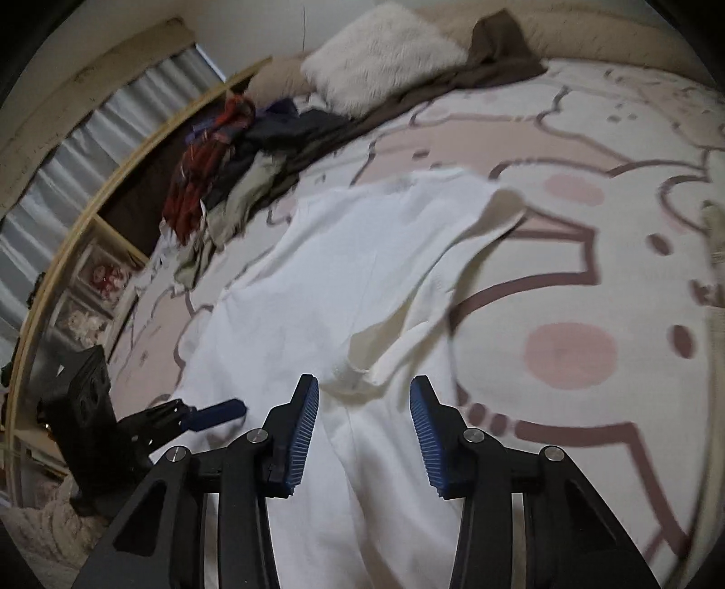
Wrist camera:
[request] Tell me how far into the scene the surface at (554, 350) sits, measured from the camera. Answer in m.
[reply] Approximately 0.142m.
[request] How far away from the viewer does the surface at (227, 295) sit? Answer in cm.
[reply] The depth is 37.1cm.
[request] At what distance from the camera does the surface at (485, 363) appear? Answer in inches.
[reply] It's 6.3in away.
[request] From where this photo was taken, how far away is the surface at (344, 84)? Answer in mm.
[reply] Depth: 522mm.
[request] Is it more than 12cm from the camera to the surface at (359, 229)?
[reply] Yes.
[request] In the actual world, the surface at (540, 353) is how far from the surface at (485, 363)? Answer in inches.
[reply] They're about 1.4in apart.
